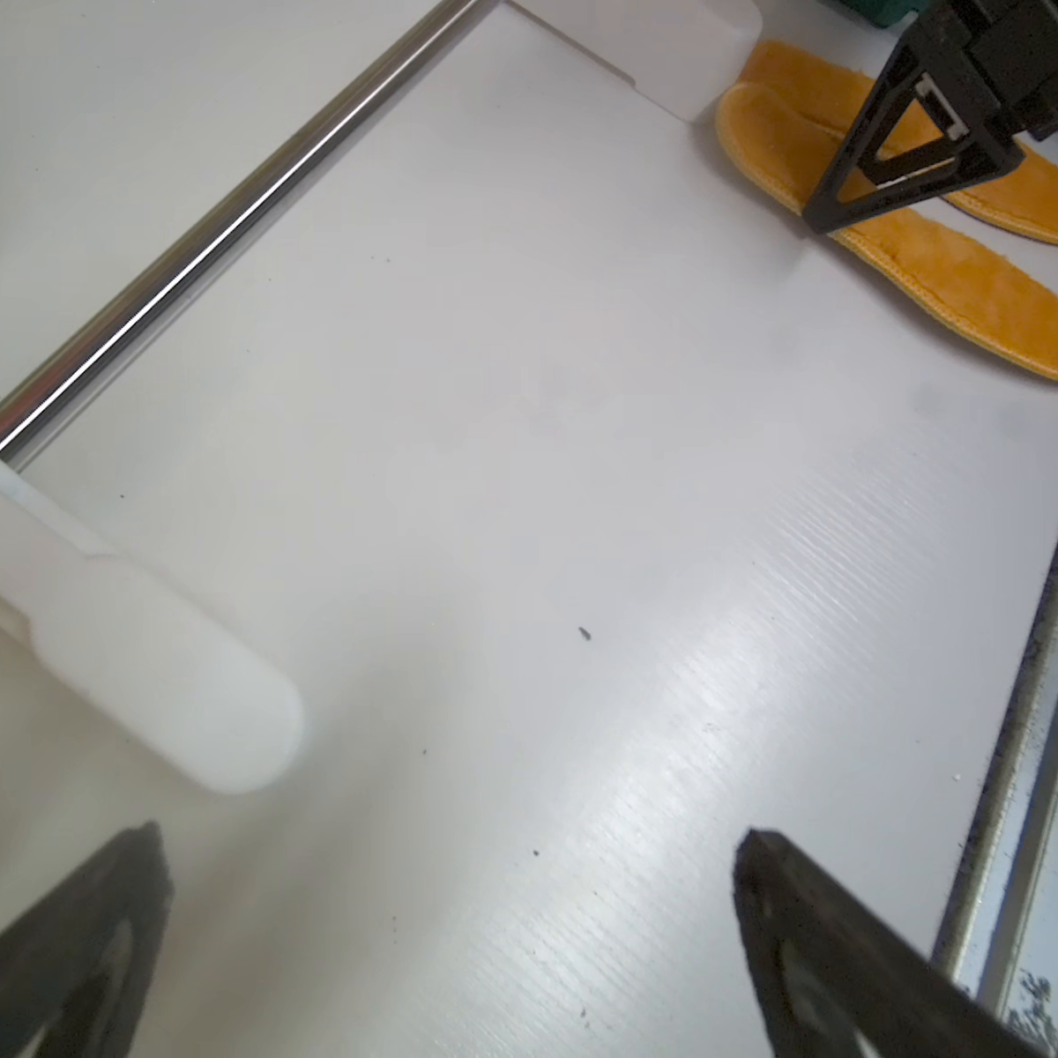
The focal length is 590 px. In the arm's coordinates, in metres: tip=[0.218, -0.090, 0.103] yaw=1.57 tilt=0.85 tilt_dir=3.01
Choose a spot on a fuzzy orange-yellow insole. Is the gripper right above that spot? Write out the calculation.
Fuzzy orange-yellow insole: at (957, 277)
Where the gripper would land: (406, 818)
Offset right in the picture ≈ 0.281 m
Offset up in the picture ≈ 0.235 m
Picture right, in the arm's axes = (cos(yaw), sin(yaw)) = (cos(1.57), sin(1.57)) = (0.001, 1.000)
Picture up, in the arm's axes = (-sin(yaw), cos(yaw)) = (-1.000, 0.001)
Move = offset right * picture right + offset up * picture up = 0.281 * (0.001, 1.000) + 0.235 * (-1.000, 0.001) = (-0.235, 0.281) m
Target = tip + move = (0.218, -0.090) + (-0.235, 0.281) = (-0.017, 0.191) m
Length of the move = sqrt((-0.235)^2 + 0.281^2) = 0.366 m
Lined up (within 0.02 m)? 0.366 >= 0.02, so no
